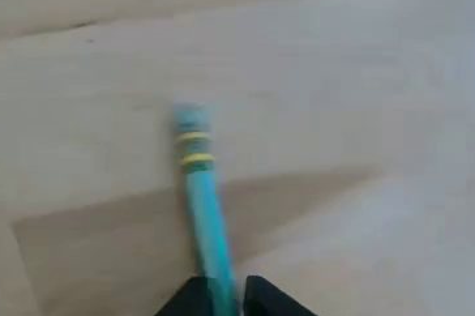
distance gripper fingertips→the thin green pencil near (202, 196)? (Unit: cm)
3.0 cm
